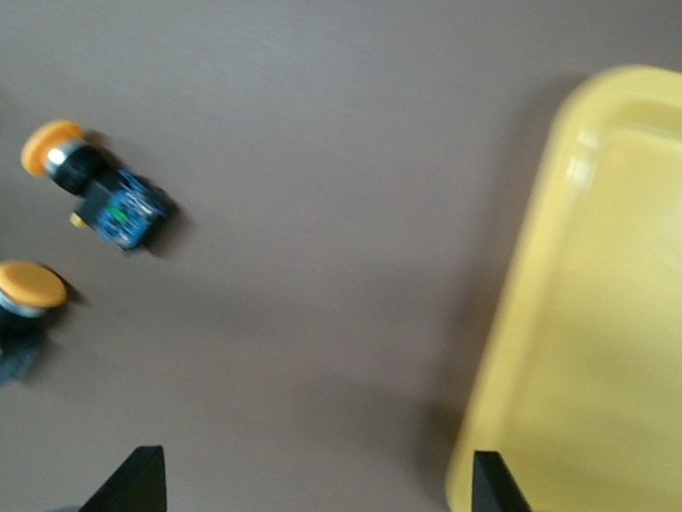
Q: fingers -> the yellow button seen at (x=31, y=285): lateral, vertical, depth in m?
A: left: 0.181 metres; up: 0.034 metres; forward: 0.150 metres
Q: sideways move needed to align with the yellow tray seen at (x=629, y=397) in m?
A: right: 0.165 metres
Q: If the gripper moves 0.2 metres in the direction it points, is it still short of the yellow tray seen at (x=629, y=397), or not? Return a boolean.
A: false
